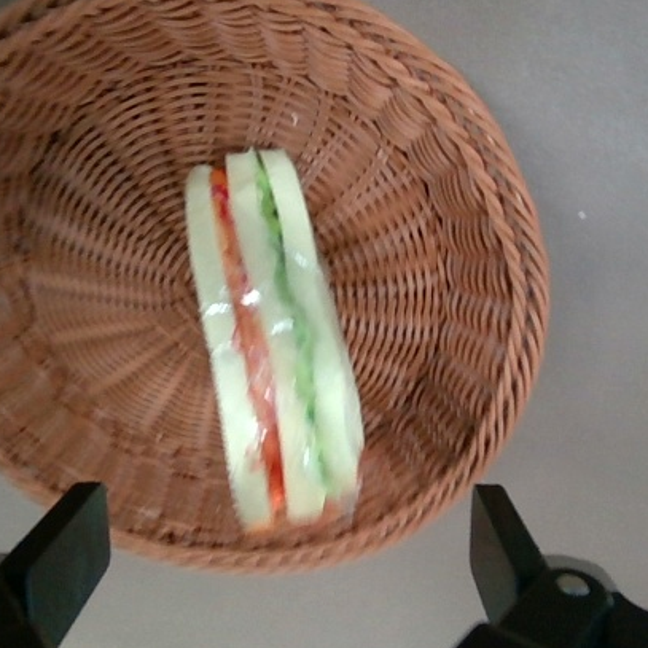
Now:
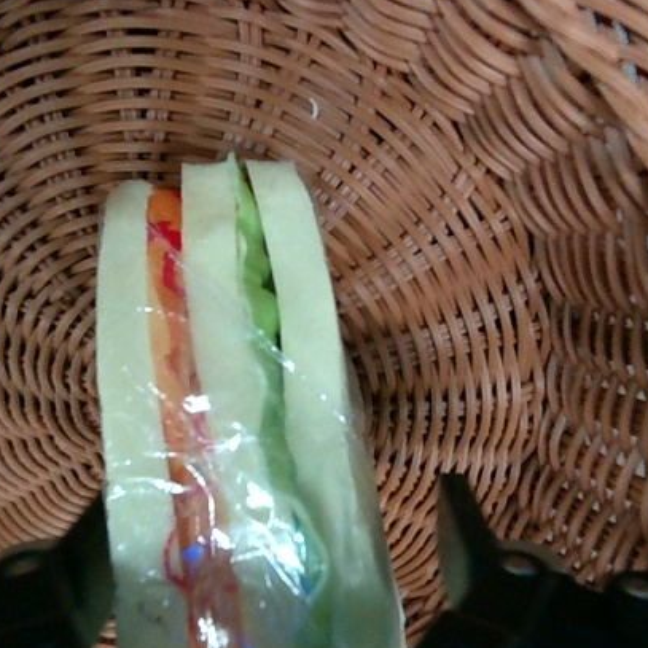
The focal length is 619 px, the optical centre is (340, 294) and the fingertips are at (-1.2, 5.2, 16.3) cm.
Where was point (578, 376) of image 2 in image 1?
[459, 263]
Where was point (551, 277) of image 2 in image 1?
[439, 207]
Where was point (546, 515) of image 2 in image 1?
[453, 354]
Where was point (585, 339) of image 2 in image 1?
[459, 240]
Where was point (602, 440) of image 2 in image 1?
[475, 298]
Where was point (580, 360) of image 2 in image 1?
[459, 251]
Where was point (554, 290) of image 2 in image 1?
[442, 214]
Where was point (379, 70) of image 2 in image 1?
[329, 96]
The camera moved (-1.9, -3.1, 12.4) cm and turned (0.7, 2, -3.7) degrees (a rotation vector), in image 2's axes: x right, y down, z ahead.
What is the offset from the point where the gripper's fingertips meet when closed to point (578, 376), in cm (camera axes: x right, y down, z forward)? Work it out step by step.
Match in image 1: (459, 263)
Lens distortion: small
Corrected for the turn = (459, 263) rotated by (-0.7, -2, 3.7) degrees = (438, 278)
Disparity in x = 438 - 578 = -140 px
Pixels from centre = 438 - 340 = 98 px
Depth = (focal length * move right - pixels from centre * move ahead) / disparity = (619 * (-1.9) - 98 * 12.4) / (-140) = (-1176.1 - 1215.2) / (-140) = -2391.3 / (-140) = 17.1 cm
Right of the camera = (x - centre x) * depth / focal length = (578 - 340) * 17.1 / 619 = 6.6 cm
Down from the camera = (y - centre y) * depth / focal length = (376 - 294) * 17.1 / 619 = 2.3 cm
From the fingertips = (right, down, depth) - fingertips = (6.6, 2.3, 17.1) - (-1.2, 5.2, 16.3) = (7.8, -2.9, 0.8) cm
Would the fingertips close on that exact spot? no
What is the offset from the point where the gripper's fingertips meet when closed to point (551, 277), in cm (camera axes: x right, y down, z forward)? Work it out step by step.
Match in image 1: (439, 207)
Lens distortion: small
Corrected for the turn = (439, 207) rotated by (-0.7, -2, 3.7) degrees = (422, 221)
Disparity in x = 422 - 551 = -129 px
Pixels from centre = 422 - 340 = 82 px
Depth = (focal length * move right - pixels from centre * move ahead) / disparity = (619 * (-1.9) - 82 * 12.4) / (-129) = (-1176.1 - 1016.8) / (-129) = -2192.9 / (-129) = 17.0 cm
Right of the camera = (x - centre x) * depth / focal length = (551 - 340) * 17.0 / 619 = 5.8 cm
Down from the camera = (y - centre y) * depth / focal length = (277 - 294) * 17.0 / 619 = -0.5 cm
From the fingertips = (right, down, depth) - fingertips = (5.8, -0.5, 17.0) - (-1.2, 5.2, 16.3) = (7.0, -5.7, 0.7) cm
Would the fingertips close on that exact spot? no
